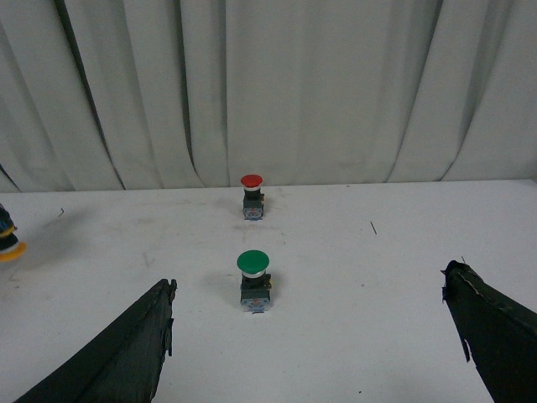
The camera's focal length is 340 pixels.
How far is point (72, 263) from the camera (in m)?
0.518
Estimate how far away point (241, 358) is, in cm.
36.8
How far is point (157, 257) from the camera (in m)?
0.524
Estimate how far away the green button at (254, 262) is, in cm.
40.6
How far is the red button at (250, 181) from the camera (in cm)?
58.3
